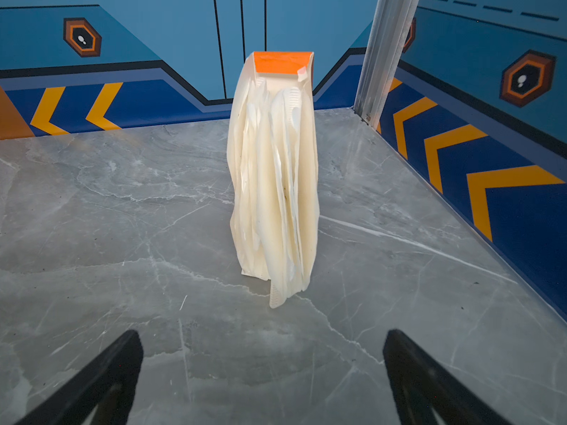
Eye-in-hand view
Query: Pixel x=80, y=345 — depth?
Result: 162 millimetres
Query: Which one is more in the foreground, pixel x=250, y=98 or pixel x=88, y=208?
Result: Pixel x=250, y=98
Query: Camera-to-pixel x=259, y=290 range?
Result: 198 millimetres
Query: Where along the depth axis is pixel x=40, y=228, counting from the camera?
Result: 225 millimetres
